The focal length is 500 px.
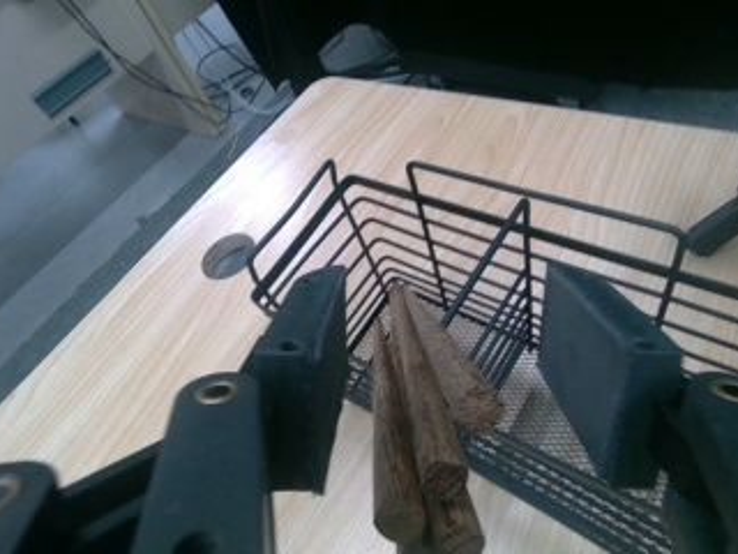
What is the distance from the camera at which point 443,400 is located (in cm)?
9.9

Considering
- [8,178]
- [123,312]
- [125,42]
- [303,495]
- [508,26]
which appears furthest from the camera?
[8,178]

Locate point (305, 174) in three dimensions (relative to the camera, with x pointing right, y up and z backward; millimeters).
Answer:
(-59, 96, -474)

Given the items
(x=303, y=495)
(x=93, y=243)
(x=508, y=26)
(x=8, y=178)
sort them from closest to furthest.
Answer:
(x=303, y=495) < (x=508, y=26) < (x=93, y=243) < (x=8, y=178)

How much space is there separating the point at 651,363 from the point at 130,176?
73.91 inches

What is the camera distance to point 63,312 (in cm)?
139.7

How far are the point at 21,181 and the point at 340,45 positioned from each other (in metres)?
1.277

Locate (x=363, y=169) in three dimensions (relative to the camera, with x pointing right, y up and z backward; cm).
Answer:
(-0.5, 9.7, -45.6)

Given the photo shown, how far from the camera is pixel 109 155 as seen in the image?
183.7cm

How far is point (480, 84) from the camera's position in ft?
4.543

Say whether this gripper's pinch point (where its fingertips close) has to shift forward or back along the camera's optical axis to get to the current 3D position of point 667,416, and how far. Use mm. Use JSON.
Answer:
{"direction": "back", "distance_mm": 45}

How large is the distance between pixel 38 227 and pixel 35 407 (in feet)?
5.101

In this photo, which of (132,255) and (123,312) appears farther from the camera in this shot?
(132,255)

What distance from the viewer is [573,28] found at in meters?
1.129

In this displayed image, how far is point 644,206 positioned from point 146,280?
40.6 cm

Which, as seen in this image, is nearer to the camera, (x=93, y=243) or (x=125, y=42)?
(x=125, y=42)

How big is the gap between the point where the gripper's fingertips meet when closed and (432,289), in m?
0.230

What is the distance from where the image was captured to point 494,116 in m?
0.449

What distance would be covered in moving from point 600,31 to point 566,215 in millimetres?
977

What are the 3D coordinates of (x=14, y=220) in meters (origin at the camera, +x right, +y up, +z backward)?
(-1.197, 0.192, -1.750)

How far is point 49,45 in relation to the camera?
1.251 metres

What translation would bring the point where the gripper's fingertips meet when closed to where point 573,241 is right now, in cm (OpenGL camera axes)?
(6.3, 2.1, -7.5)

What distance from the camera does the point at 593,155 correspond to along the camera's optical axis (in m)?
0.387

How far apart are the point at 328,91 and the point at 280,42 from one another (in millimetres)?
951

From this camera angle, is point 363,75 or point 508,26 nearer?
point 508,26

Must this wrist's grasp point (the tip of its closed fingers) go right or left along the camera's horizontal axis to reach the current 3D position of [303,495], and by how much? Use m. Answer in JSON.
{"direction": "left", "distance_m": 0.054}

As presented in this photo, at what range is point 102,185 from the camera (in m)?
1.730
